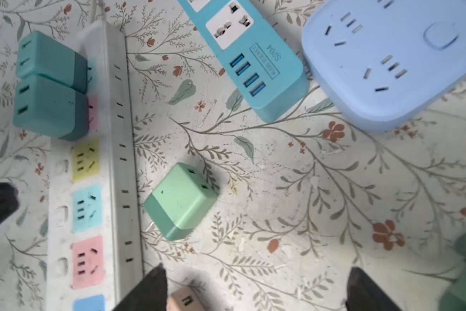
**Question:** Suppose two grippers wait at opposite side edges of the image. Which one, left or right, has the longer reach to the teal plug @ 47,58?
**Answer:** right

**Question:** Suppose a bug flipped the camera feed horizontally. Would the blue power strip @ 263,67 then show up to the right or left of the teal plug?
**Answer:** left

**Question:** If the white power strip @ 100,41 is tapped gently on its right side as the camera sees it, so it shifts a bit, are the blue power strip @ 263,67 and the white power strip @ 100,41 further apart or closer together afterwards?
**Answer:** further apart

